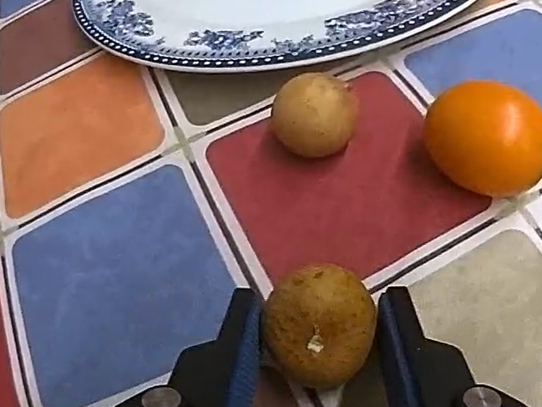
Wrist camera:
> Could you tell me the width of the brown rough-skinned fruit near column 318, row 326?
A: 1.5cm
B: 2.6cm
B
> Checking: how far is the small tan fruit near column 313, row 119 from my camera right now?
A: 22.2cm
B: 14.6cm
B
> What does the small tan fruit near column 313, row 119 measure across?
A: 1.3cm
B: 4.6cm
C: 2.5cm
D: 0.7cm
C
> Say the depth of the brown rough-skinned fruit near column 318, row 326.
A: 93.4cm
B: 22.0cm
C: 45.4cm
D: 10.7cm
D
